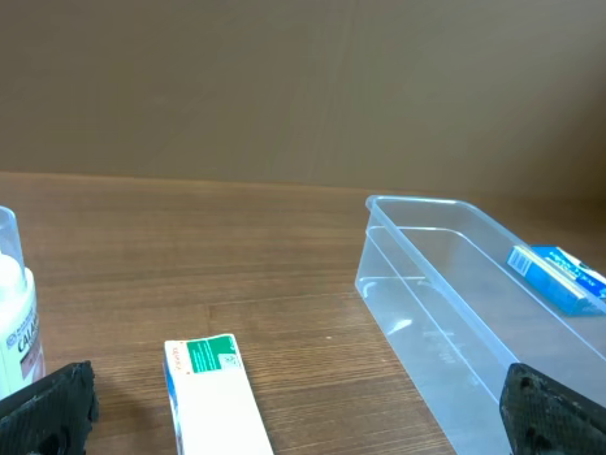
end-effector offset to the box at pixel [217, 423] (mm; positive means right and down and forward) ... [-49, +137, +104]
